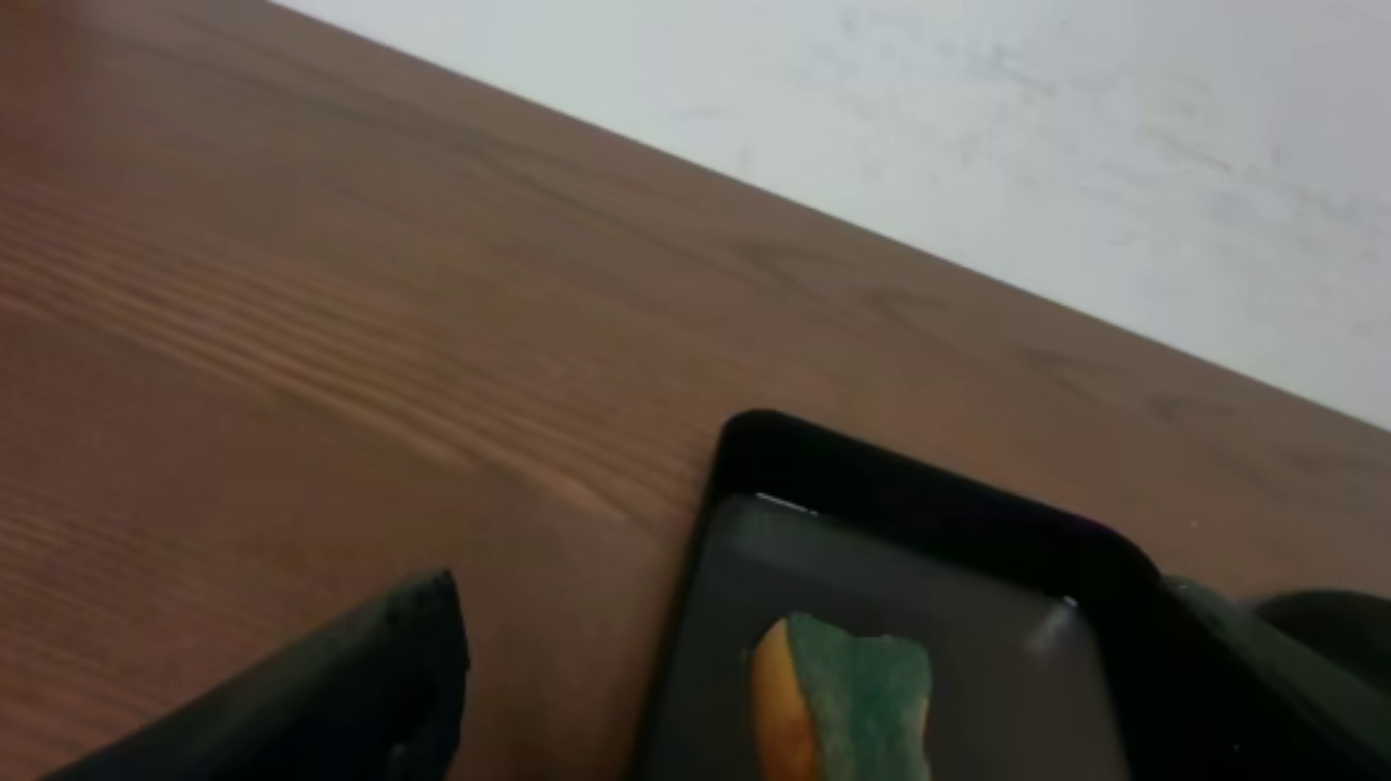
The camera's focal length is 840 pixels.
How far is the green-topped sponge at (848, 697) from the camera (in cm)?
25.9
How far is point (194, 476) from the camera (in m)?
0.26
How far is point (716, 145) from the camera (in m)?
0.58
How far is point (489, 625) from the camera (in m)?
0.26
